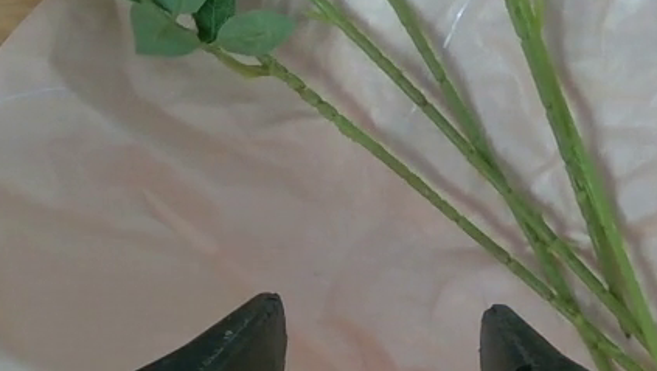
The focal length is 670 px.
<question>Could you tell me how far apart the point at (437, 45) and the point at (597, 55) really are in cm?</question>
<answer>Roughly 6.4 cm</answer>
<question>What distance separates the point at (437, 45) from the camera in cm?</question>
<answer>Roughly 27.7 cm</answer>
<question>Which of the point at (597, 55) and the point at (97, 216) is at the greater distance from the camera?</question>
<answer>The point at (97, 216)</answer>
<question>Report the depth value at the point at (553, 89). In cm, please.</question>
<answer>Roughly 24.9 cm</answer>
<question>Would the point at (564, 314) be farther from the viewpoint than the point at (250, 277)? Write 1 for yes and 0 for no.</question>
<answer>0</answer>
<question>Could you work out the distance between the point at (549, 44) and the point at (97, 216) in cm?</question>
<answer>Roughly 20.1 cm</answer>
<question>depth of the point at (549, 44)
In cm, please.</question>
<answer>Roughly 25.7 cm</answer>
